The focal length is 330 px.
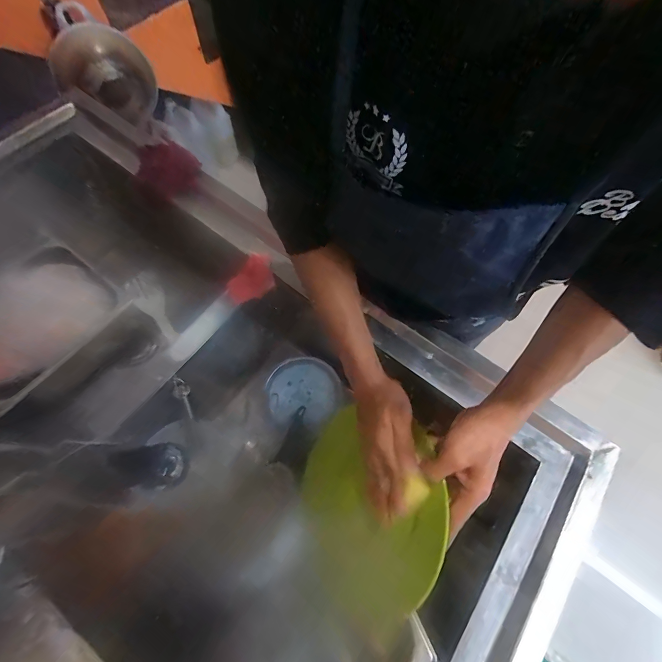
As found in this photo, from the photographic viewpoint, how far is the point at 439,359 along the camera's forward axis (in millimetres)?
513

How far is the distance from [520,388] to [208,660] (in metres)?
0.515

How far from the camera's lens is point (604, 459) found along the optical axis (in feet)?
1.520

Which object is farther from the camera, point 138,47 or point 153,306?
point 138,47

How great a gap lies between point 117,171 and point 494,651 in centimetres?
129.0

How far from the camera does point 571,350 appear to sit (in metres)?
0.317

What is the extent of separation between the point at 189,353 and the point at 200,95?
1286 millimetres

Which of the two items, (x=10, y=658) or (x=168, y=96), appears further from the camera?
(x=168, y=96)

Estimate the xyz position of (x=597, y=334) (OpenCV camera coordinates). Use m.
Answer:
(0.254, 0.003, 0.310)

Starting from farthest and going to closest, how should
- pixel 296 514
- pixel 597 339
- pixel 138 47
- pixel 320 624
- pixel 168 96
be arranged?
pixel 168 96, pixel 138 47, pixel 296 514, pixel 320 624, pixel 597 339

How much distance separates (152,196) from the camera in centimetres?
65.0

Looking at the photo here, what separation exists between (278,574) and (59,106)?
39.96 inches

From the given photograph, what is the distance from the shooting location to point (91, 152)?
0.830 meters

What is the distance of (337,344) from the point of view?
413 mm

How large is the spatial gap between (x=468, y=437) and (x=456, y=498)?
0.208 feet

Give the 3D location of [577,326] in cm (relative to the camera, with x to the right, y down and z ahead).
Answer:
(24.2, -0.5, 32.0)

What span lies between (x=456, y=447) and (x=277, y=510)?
397mm

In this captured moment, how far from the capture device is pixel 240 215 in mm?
926

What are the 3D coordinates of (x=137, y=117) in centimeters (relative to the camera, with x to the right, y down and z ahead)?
(-62.6, -69.2, 105.5)

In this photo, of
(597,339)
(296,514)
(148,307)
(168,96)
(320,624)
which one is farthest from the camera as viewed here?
(168,96)

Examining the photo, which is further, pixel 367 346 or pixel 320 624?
pixel 320 624

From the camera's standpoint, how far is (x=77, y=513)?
0.453 m

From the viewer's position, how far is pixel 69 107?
69.9 centimetres
